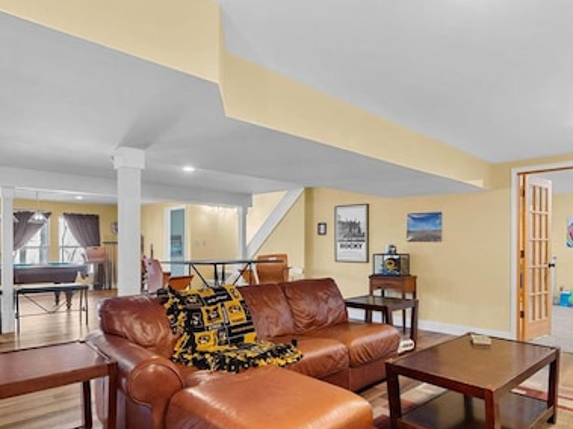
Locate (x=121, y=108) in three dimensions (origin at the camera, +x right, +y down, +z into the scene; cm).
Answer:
(-95, -60, 228)

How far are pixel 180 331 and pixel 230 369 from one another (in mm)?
494

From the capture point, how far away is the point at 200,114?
2406 millimetres

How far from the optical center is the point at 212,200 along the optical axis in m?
7.72

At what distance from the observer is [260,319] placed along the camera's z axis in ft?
10.2

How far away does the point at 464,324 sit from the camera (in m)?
5.34

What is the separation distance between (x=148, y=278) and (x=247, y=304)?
4.30 meters

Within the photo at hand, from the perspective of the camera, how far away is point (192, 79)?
1.86 meters

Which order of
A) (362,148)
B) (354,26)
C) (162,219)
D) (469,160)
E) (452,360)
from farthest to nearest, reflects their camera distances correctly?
(162,219) > (469,160) > (362,148) > (452,360) > (354,26)

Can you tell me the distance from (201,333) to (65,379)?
96 cm

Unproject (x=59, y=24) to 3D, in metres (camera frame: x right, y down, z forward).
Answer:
(-0.81, -0.67, 1.43)

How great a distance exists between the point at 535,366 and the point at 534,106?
1.99 m

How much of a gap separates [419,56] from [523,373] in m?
1.98

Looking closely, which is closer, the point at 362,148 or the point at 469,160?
the point at 362,148

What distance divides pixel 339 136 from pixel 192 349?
1.93m

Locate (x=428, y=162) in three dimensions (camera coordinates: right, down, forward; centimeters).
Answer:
(147, -52, 414)

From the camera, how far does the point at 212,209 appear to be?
10.2 meters

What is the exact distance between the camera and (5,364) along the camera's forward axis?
186 centimetres

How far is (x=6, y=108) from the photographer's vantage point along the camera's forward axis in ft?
7.39

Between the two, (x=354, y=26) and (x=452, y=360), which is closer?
(x=354, y=26)

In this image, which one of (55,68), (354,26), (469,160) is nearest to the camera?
(55,68)

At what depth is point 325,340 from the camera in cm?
294

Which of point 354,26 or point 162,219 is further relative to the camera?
point 162,219
